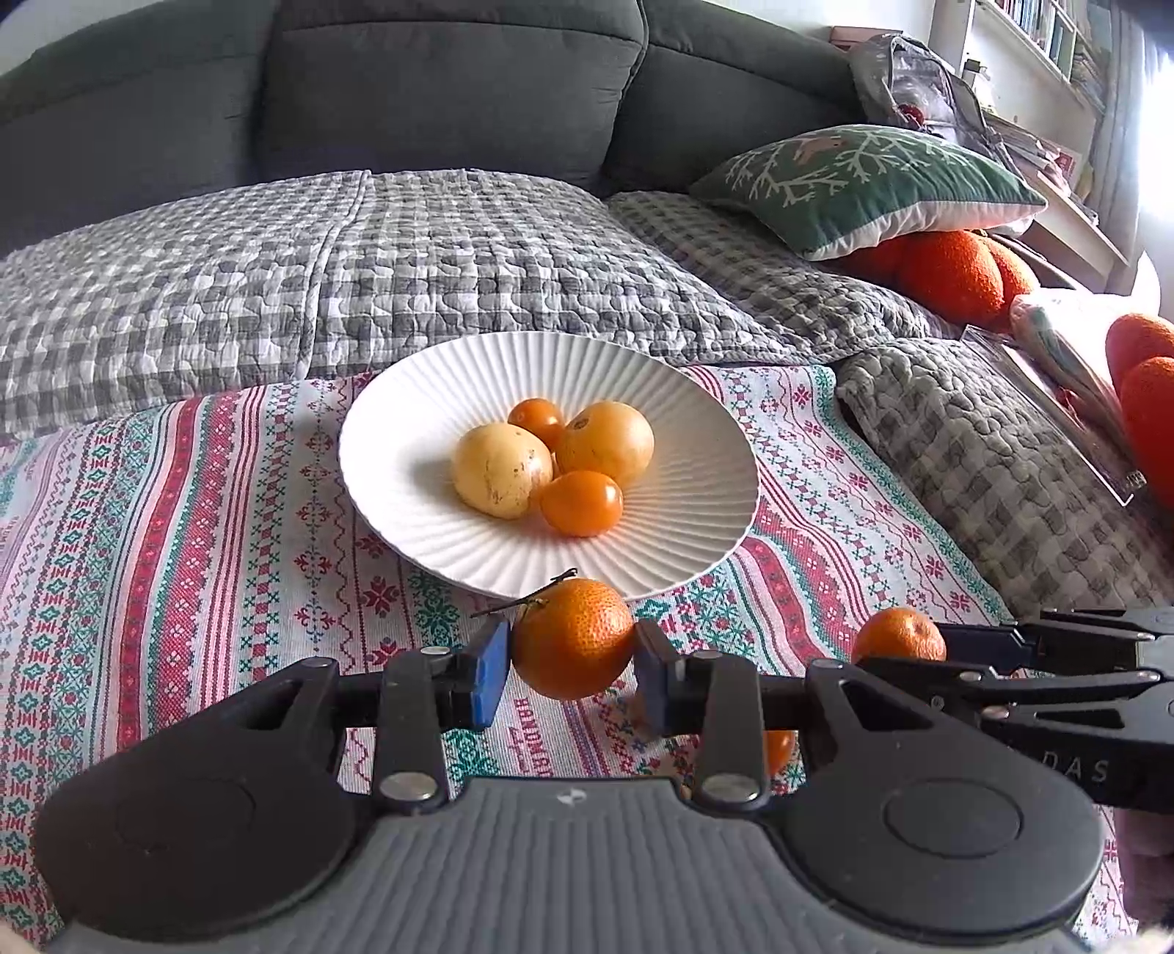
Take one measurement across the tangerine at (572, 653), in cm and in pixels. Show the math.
Actual size ≈ 3.4 cm
Opposite edges: (572, 577), (572, 699)
Size in pixels = 699 - 577 = 122 px
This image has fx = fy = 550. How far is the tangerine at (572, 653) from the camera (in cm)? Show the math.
Depth = focal length · actual size / size in pixels = 550 · 3.4 / 122 = 15.3 cm
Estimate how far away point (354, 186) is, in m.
0.580
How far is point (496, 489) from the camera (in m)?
0.247
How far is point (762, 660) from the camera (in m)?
0.233
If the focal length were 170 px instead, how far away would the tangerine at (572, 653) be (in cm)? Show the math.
Depth = focal length · actual size / size in pixels = 170 · 3.4 / 122 = 4.7 cm
